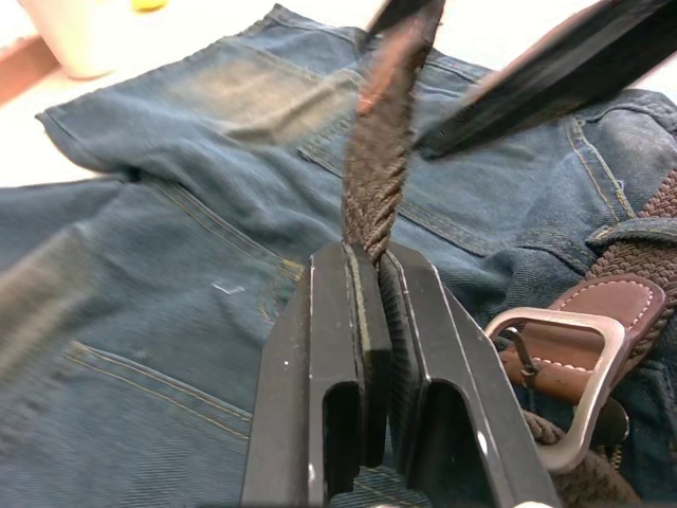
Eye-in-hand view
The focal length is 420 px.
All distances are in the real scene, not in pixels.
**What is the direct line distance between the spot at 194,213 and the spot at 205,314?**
approx. 0.077 metres

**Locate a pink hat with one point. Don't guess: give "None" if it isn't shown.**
None

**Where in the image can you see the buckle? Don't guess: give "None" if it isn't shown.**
575,375

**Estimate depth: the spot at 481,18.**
approx. 0.429 metres

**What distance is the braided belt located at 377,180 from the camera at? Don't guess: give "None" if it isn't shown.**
approx. 0.093 metres

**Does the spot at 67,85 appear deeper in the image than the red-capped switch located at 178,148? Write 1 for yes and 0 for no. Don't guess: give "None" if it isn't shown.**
None

